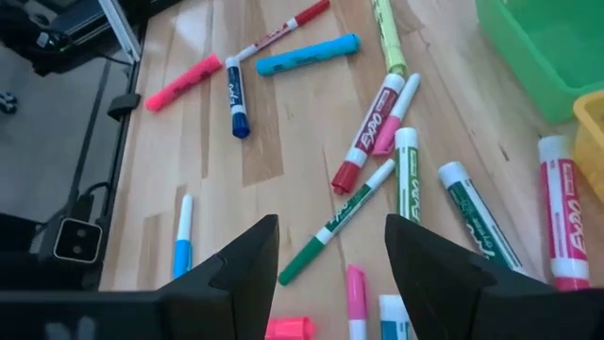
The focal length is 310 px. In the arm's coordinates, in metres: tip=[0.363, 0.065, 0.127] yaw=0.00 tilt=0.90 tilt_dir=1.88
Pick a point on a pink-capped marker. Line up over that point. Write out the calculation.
Pink-capped marker: at (384, 141)
Where the gripper would land: (386, 280)
Gap right in the picture ≈ 0.013 m
Gap up in the picture ≈ 0.110 m
Picture right, in the arm's axes = (cos(yaw), sin(yaw)) = (cos(0.00), sin(0.00)) = (1.000, 0.000)
Picture up, in the arm's axes = (-sin(yaw), cos(yaw)) = (0.000, 1.000)
Move = gap right × picture right + gap up × picture up = 0.013 × (1.000, 0.000) + 0.110 × (0.000, 1.000) = (0.013, 0.110) m
Goal = tip + move = (0.363, 0.065) + (0.013, 0.110) = (0.376, 0.175) m
Distance to move = √(0.013² + 0.110²) = 0.111 m
Lined up before the move (within 0.02 m)? 0.111 ≥ 0.02, so no
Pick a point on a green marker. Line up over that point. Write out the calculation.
Green marker: at (361, 196)
Where the gripper would land: (386, 280)
Gap right in the picture ≈ -0.011 m
Gap up in the picture ≈ 0.064 m
Picture right, in the arm's axes = (cos(yaw), sin(yaw)) = (cos(0.00), sin(0.00)) = (1.000, 0.000)
Picture up, in the arm's axes = (-sin(yaw), cos(yaw)) = (0.000, 1.000)
Move = gap right × picture right + gap up × picture up = -0.011 × (1.000, 0.000) + 0.064 × (0.000, 1.000) = (-0.011, 0.064) m
Goal = tip + move = (0.363, 0.065) + (-0.011, 0.064) = (0.352, 0.129) m
Distance to move = √((-0.011)² + 0.064²) = 0.065 m
Lined up before the move (within 0.02 m)? 0.065 ≥ 0.02, so no
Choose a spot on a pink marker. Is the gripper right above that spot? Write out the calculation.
Pink marker: at (559, 182)
Where the gripper would land: (386, 280)
Gap right in the picture ≈ 0.116 m
Gap up in the picture ≈ 0.051 m
Picture right, in the arm's axes = (cos(yaw), sin(yaw)) = (cos(0.00), sin(0.00)) = (1.000, 0.000)
Picture up, in the arm's axes = (-sin(yaw), cos(yaw)) = (0.000, 1.000)
Move = gap right × picture right + gap up × picture up = 0.116 × (1.000, 0.000) + 0.051 × (0.000, 1.000) = (0.116, 0.051) m
Goal = tip + move = (0.363, 0.065) + (0.116, 0.051) = (0.479, 0.116) m
Distance to move = √(0.116² + 0.051²) = 0.127 m
Lined up (within 0.02 m)? 0.127 ≥ 0.02, so no
